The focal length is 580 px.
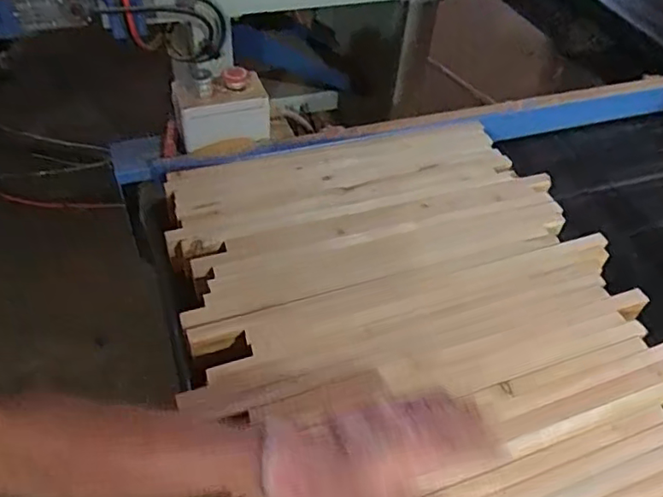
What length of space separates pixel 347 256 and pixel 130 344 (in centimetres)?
142.0

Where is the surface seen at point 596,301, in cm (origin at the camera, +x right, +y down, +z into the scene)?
(32.2, 6.4, 69.7)

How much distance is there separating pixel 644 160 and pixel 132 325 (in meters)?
1.55

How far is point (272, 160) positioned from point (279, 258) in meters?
0.19

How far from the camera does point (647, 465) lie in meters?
0.56

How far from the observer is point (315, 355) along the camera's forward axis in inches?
24.61

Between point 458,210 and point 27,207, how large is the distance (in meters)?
1.82

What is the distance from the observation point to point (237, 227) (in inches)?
29.33

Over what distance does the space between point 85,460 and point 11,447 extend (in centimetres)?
5.0

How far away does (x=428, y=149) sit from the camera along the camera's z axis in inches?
34.28

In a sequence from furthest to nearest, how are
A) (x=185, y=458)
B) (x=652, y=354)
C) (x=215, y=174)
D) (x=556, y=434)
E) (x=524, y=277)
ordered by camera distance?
1. (x=215, y=174)
2. (x=524, y=277)
3. (x=652, y=354)
4. (x=556, y=434)
5. (x=185, y=458)

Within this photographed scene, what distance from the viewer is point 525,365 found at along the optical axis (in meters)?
0.63

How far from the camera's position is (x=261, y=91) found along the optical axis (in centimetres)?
82.7

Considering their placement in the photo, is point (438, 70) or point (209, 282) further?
point (438, 70)

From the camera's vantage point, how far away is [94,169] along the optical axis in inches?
86.08

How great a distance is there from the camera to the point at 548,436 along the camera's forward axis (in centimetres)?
57.5

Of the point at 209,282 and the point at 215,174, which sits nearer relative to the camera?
the point at 209,282

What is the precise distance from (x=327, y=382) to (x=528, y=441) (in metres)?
0.21

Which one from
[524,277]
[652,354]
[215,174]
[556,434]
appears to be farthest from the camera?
[215,174]

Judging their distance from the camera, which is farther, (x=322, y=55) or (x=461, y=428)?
(x=322, y=55)

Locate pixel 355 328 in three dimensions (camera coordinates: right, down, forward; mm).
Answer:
(27, 90, 650)

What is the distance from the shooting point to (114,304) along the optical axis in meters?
1.97

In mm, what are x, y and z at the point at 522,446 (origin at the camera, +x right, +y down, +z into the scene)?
(188, 195, 567)
